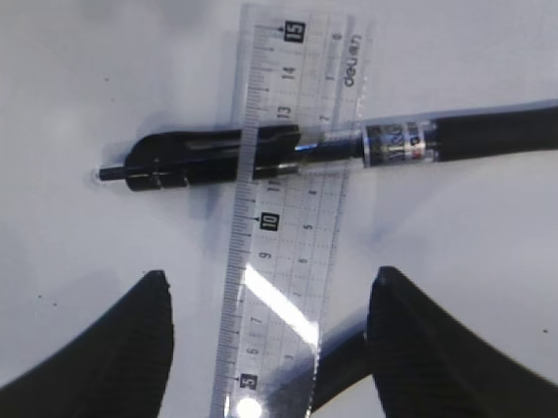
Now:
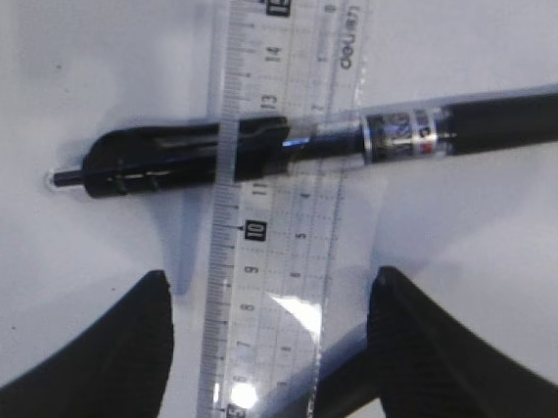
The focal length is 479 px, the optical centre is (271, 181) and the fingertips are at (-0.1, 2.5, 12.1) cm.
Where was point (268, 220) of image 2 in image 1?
[281, 213]
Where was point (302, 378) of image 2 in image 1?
[306, 353]
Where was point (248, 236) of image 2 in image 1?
[263, 226]
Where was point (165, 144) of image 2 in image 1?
[195, 146]
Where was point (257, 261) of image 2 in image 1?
[270, 248]
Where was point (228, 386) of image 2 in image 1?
[242, 357]
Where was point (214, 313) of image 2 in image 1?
[232, 292]
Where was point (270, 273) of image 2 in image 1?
[281, 258]
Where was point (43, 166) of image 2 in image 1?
[90, 163]
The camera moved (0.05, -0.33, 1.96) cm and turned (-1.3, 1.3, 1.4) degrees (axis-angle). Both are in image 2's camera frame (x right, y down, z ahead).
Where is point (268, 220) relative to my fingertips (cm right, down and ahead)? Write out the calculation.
Match in image 1: (281, 213)
Lens distortion: small
Corrected for the turn = (281, 213) rotated by (1.3, -1.3, -1.4) degrees = (271, 202)
Parallax in y = 202 − 220 = -18 px
Pixels from centre = 202 − 181 = 21 px
Depth = (focal length × move down − pixels from centre × move ahead) / parallax = (479 × (-0.33) − 21 × 1.96) / (-18) = (-158.07 − 41.16) / (-18) = -199.23 / (-18) = 11.1 cm
Right of the camera = (x − centre x) × depth / focal length = (268 − 271) × 11.1 / 479 = -0.1 cm
Down from the camera = (y − centre y) × depth / focal length = (220 − 181) × 11.1 / 479 = 0.9 cm
From the fingertips = (right, down, depth) − fingertips = (-0.1, 0.9, 11.1) − (-0.1, 2.5, 12.1) = (0.0, -1.6, -1.0) cm
Between the fingers? no
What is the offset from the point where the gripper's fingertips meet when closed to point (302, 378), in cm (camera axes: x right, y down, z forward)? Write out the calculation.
Match in image 1: (306, 353)
Lens distortion: small
Corrected for the turn = (306, 353) rotated by (1.3, -1.3, -1.4) degrees = (299, 340)
Parallax in y = 340 − 378 = -38 px
Pixels from centre = 340 − 181 = 159 px
Depth = (focal length × move down − pixels from centre × move ahead) / parallax = (479 × (-0.33) − 159 × 1.96) / (-38) = (-158.07 − 311.64) / (-38) = -469.71 / (-38) = 12.4 cm
Right of the camera = (x − centre x) × depth / focal length = (302 − 271) × 12.4 / 479 = 0.8 cm
Down from the camera = (y − centre y) × depth / focal length = (378 − 181) × 12.4 / 479 = 5.1 cm
From the fingertips = (right, down, depth) − fingertips = (0.8, 5.1, 12.4) − (-0.1, 2.5, 12.1) = (0.9, 2.6, 0.3) cm
Between the fingers? no
